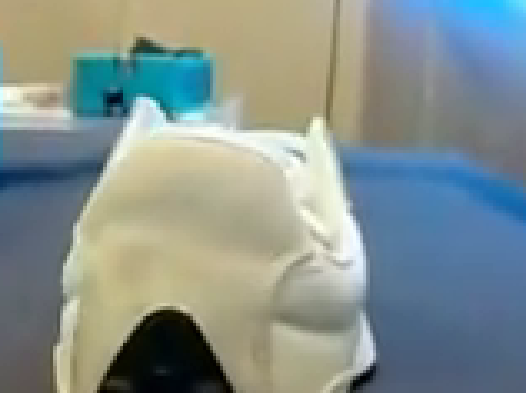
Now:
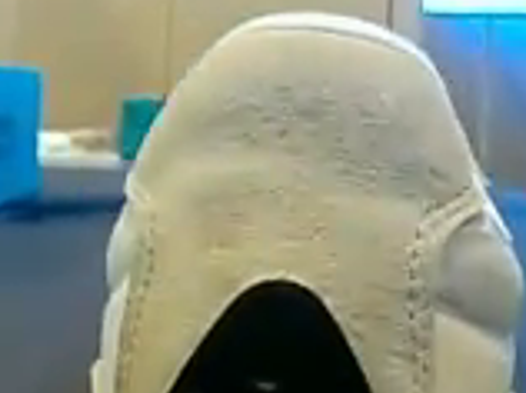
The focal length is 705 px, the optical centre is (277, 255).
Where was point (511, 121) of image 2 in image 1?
[456, 78]
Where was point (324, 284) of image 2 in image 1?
[198, 311]
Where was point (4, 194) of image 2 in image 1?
out of view
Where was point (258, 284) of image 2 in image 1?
[155, 311]
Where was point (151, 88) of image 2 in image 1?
[102, 47]
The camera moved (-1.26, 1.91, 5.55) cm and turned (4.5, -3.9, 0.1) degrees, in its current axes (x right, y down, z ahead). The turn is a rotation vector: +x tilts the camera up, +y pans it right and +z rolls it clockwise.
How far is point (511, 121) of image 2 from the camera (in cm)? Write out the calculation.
Match in image 1: (456, 78)
Lens distortion: too large to triangulate
Depth by eye ≈ 213.9 cm
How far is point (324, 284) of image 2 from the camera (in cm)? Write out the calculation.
Match in image 1: (198, 311)
Lens distortion: small
With the camera's turn undone = (198, 311) rotated by (-4.5, 3.9, -0.1) degrees = (246, 367)
Parallax in y = 367 − 284 = 83 px
Pixels from centre = 367 − 255 = 112 px
Depth = (focal length × move down − pixels from centre × move ahead) / parallax = (705 × 1.91 − 112 × 5.55) / 83 = (1346.55 − 621.6) / 83 = 724.95 / 83 = 8.7 cm
